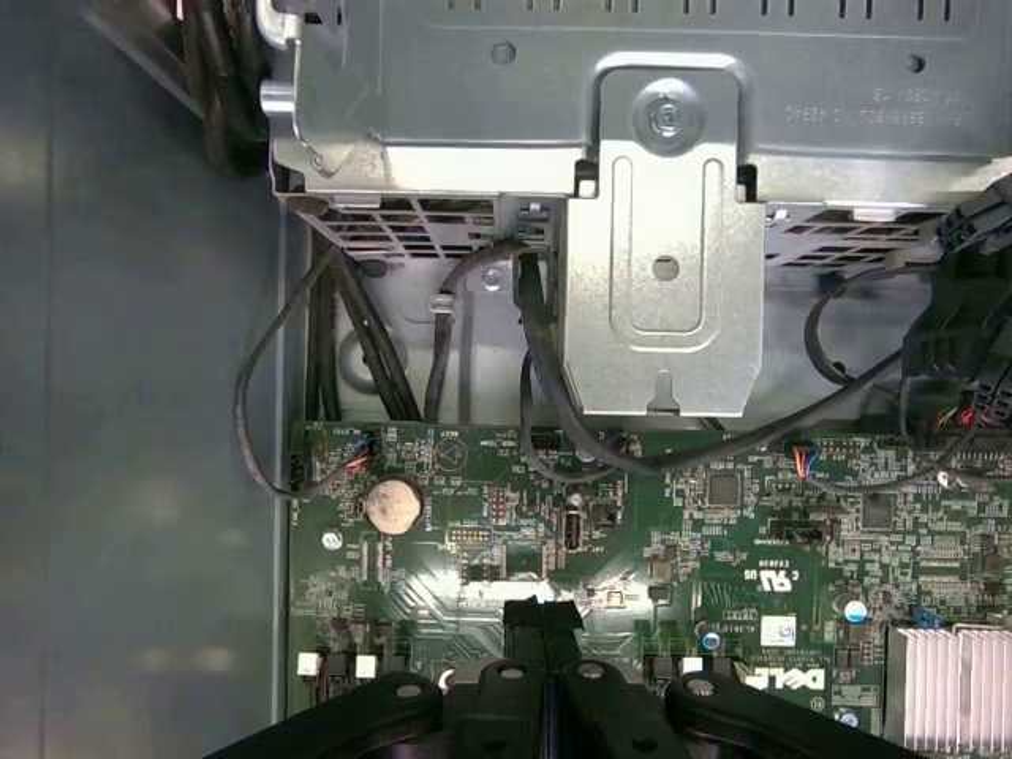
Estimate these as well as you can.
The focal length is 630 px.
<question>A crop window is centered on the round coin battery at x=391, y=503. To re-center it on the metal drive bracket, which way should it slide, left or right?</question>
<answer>Right</answer>
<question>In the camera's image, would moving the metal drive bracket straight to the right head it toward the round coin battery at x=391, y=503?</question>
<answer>No</answer>
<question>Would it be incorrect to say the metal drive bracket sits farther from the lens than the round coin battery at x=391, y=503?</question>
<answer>Yes</answer>
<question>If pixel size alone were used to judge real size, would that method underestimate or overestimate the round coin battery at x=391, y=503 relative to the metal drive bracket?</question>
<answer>Underestimate</answer>
